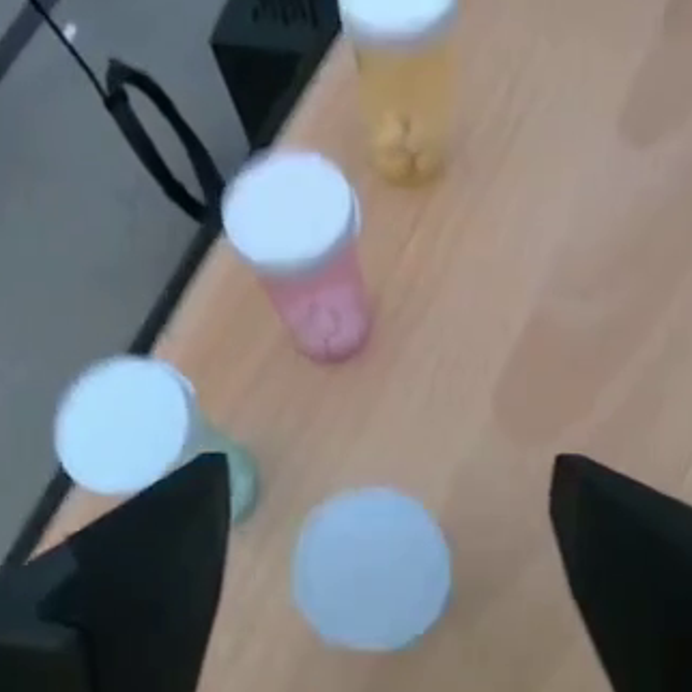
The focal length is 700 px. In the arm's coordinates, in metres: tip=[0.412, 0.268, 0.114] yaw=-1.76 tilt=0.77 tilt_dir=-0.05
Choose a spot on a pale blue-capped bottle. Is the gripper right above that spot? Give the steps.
Pale blue-capped bottle: at (368, 566)
Where the gripper would land: (392, 502)
Gap right in the picture ≈ -0.004 m
Gap up in the picture ≈ -0.010 m
Picture right, in the arm's axes = (cos(yaw), sin(yaw)) = (cos(-1.76), sin(-1.76)) = (-0.188, -0.982)
Picture up, in the arm's axes = (-sin(yaw), cos(yaw)) = (0.982, -0.188)
Move = gap right × picture right + gap up × picture up = -0.004 × (-0.188, -0.982) + (-0.010) × (0.982, -0.188) = (-0.009, 0.006) m
Target = tip + move = (0.412, 0.268) + (-0.009, 0.006) = (0.403, 0.274) m
Distance to move = √((-0.009)² + 0.006²) = 0.011 m
Lined up (within 0.02 m)? 0.011 < 0.02, so yes
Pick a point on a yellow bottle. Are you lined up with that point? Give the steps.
Yellow bottle: at (400, 78)
Where the gripper would land: (392, 502)
Gap right in the picture ≈ 0.006 m
Gap up in the picture ≈ 0.103 m
Picture right, in the arm's axes = (cos(yaw), sin(yaw)) = (cos(-1.76), sin(-1.76)) = (-0.188, -0.982)
Picture up, in the arm's axes = (-sin(yaw), cos(yaw)) = (0.982, -0.188)
Move = gap right × picture right + gap up × picture up = 0.006 × (-0.188, -0.982) + 0.103 × (0.982, -0.188) = (0.100, -0.025) m
Target = tip + move = (0.412, 0.268) + (0.100, -0.025) = (0.512, 0.243) m
Distance to move = √(0.100² + (-0.025)²) = 0.103 m
Lined up (within 0.02 m)? 0.103 ≥ 0.02, so no
